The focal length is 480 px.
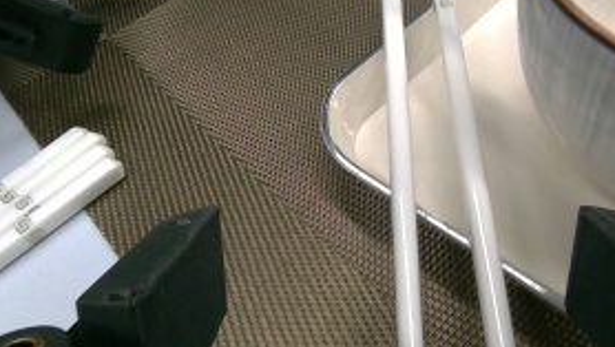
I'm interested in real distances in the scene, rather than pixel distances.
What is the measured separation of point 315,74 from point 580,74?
0.116 m

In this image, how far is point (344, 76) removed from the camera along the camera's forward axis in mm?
160

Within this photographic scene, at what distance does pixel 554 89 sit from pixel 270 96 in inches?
4.41

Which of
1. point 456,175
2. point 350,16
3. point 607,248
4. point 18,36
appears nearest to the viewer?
point 607,248

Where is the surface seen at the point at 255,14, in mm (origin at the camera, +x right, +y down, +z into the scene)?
(-23, -72, 226)

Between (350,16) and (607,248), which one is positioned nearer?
(607,248)

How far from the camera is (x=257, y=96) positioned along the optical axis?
192 mm

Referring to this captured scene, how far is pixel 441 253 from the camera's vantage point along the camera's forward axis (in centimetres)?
13.6

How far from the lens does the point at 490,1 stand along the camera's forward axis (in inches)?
7.64

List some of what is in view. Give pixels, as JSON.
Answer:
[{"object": "rectangular plate", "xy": [355, 149]}]

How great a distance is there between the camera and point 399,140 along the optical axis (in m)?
0.133

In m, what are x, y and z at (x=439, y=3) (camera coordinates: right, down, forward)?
(0.046, -0.059, 0.165)

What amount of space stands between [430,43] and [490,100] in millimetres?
32

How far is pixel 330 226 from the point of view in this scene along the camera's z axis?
0.149 meters

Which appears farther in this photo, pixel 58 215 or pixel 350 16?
pixel 350 16

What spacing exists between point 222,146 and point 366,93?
5.5 cm

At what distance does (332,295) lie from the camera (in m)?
0.135

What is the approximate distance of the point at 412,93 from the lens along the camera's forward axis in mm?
174
